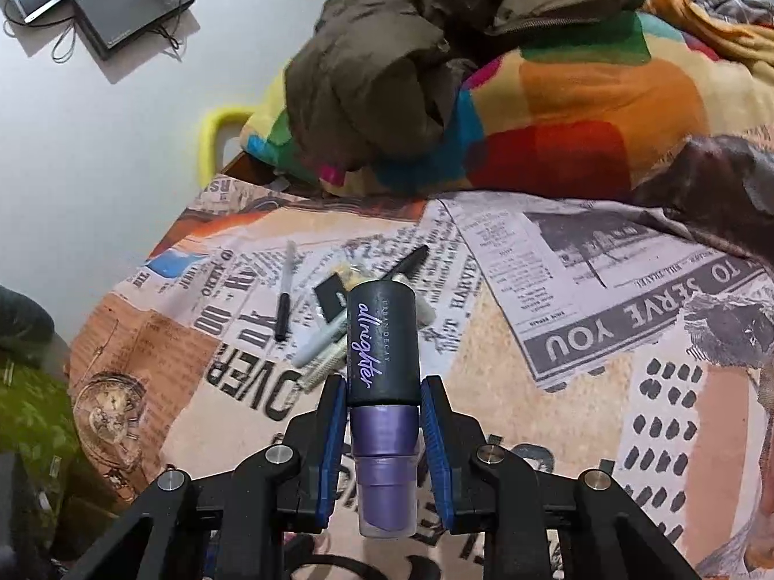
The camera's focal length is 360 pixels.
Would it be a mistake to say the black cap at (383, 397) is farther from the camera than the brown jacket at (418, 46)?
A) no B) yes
B) yes
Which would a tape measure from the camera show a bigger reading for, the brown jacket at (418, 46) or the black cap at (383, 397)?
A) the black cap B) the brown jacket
B) the brown jacket
